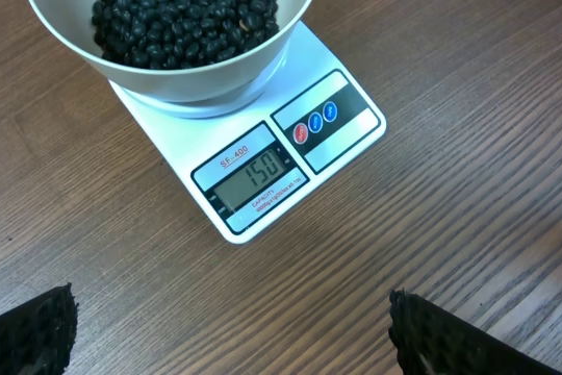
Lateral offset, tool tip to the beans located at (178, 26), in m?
Left by 0.040 m
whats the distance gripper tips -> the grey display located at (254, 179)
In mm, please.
151 mm
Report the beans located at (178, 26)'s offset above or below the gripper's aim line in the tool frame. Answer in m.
Up by 0.071 m
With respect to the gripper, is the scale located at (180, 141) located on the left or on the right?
Left
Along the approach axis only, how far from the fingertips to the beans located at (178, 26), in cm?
17.0 cm
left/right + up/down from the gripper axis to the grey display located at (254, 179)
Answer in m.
Right by 0.010 m, down by 0.028 m
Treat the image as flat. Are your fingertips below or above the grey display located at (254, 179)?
Below
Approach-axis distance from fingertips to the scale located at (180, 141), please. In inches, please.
6.4 in
